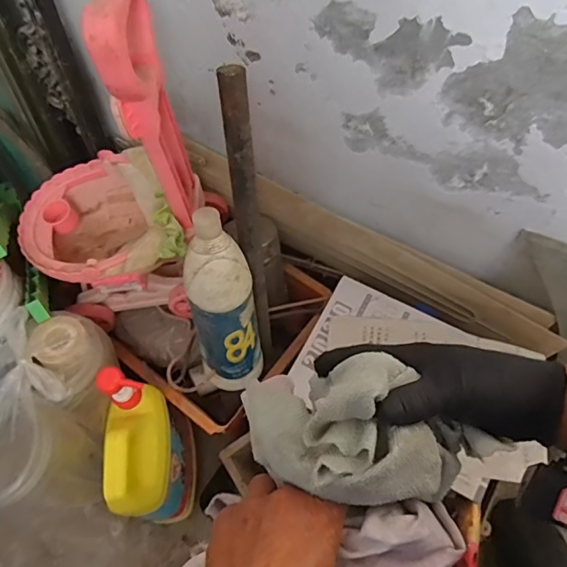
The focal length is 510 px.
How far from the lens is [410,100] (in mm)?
441

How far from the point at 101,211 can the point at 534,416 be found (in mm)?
537

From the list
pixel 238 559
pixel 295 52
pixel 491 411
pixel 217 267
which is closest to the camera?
pixel 238 559

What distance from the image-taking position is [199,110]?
1.930 ft

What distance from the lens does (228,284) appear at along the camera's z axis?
0.52 meters

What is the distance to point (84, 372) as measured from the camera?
54.2 cm

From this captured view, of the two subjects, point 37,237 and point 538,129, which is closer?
point 538,129

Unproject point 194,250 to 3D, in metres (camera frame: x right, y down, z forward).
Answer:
(-0.089, -0.033, 0.504)

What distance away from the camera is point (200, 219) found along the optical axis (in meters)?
0.49

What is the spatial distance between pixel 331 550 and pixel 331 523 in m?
0.01

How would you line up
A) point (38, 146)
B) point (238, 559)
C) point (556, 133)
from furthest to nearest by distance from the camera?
point (38, 146), point (556, 133), point (238, 559)

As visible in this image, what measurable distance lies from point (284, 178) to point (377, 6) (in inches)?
10.19

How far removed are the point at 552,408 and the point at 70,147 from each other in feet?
2.16

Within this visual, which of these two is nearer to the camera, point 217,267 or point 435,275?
point 217,267

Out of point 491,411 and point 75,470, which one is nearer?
point 491,411

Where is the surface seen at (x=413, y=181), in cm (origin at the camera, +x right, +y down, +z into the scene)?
(13.4, -10.5, 52.2)

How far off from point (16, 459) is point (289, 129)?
0.43 meters

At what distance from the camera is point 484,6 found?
13.59 inches

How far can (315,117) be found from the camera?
51.3 centimetres

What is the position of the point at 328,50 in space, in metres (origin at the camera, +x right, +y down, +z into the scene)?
(0.039, -0.202, 0.437)

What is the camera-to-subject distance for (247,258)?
1.817ft

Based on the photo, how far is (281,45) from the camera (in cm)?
45.7

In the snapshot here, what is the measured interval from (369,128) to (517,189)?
0.490 ft
